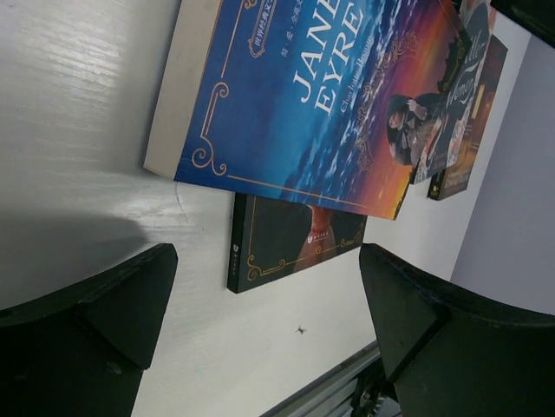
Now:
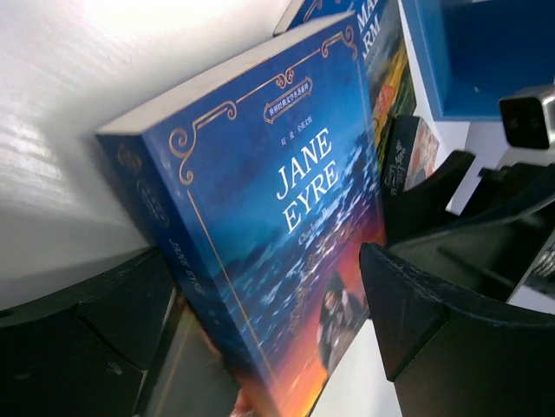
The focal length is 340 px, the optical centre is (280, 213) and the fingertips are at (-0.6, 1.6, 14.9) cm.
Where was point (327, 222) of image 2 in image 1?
[366, 67]
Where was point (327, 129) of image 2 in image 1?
out of view
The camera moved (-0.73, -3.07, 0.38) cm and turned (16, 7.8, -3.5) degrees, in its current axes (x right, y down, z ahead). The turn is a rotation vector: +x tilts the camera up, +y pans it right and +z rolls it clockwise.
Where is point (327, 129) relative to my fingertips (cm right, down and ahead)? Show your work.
Same point in image 1: out of view, so can't triangulate
Depth by eye ≈ 16.8 cm
Right of the camera = (x - centre x) × depth / focal length = (327 - 280) × 16.8 / 340 = 2.3 cm
Down from the camera = (y - centre y) × depth / focal length = (129 - 213) × 16.8 / 340 = -4.2 cm
Offset = (right, down, depth) - fingertips = (2.3, -4.2, 16.8) - (-0.6, 1.6, 14.9) = (2.9, -5.8, 1.9) cm
Would closing now pinch that exact spot? no
